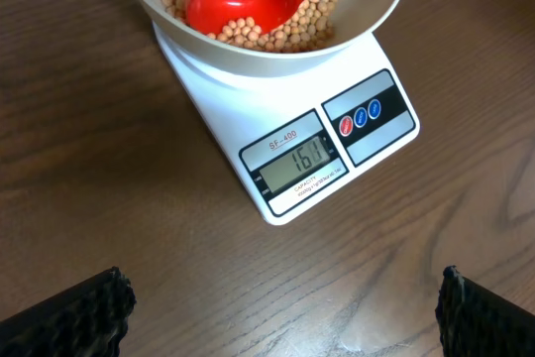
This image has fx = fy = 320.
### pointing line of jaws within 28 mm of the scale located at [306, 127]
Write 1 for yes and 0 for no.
1

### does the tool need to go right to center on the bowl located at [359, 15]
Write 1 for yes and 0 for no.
1

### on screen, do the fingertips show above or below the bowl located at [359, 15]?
below

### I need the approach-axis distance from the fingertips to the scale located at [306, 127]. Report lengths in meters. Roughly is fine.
0.16 m

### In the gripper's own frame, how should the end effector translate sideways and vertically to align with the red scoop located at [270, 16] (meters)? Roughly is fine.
left by 0.01 m, then up by 0.08 m

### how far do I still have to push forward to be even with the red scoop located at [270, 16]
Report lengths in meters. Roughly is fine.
0.17 m

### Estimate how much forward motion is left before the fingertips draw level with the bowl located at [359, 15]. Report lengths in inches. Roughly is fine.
6 in

